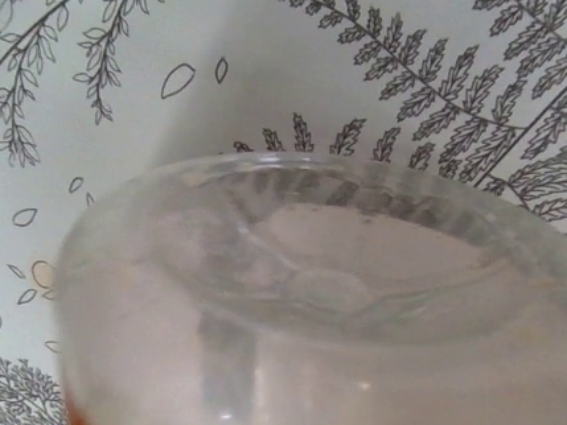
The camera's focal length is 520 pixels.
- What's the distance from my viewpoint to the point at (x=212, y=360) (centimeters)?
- Its depth is about 8.4 cm.
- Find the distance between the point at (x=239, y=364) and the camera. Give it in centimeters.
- Close to 8.2 cm.
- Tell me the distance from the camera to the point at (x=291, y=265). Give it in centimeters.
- That's 9.0 cm.
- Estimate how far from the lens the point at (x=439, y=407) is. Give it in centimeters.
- Around 7.7 cm.
